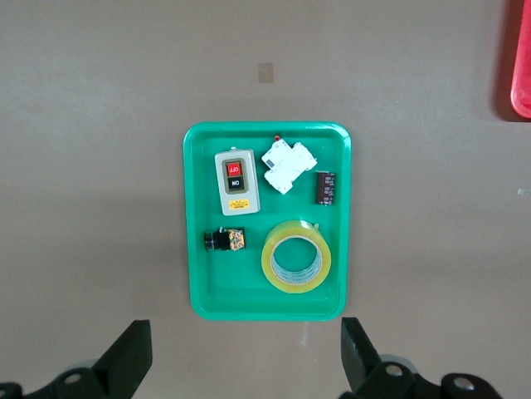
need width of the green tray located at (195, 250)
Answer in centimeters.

My estimate is 26.5 centimeters.

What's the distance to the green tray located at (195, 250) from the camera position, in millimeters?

That's 530 millimeters.

